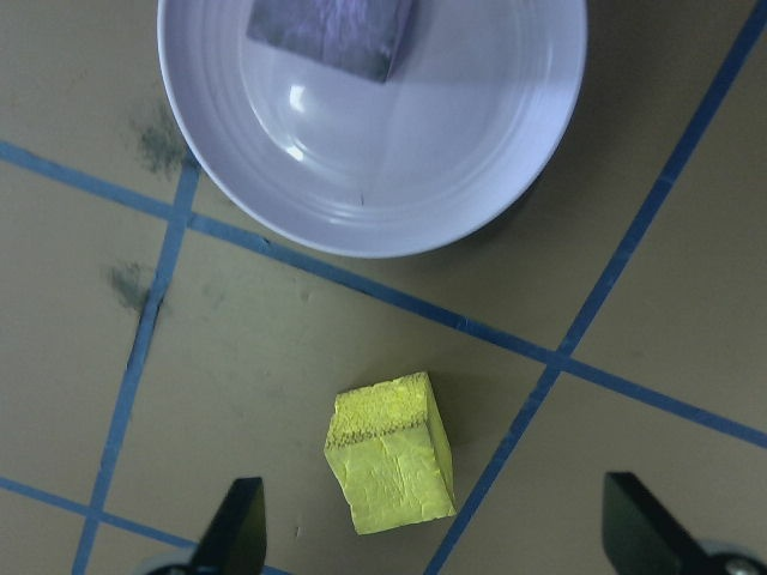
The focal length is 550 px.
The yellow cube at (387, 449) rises 5.9 centimetres from the tabletop.
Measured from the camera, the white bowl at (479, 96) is 28.4 centimetres away.
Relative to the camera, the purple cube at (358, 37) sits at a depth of 22.4 centimetres.
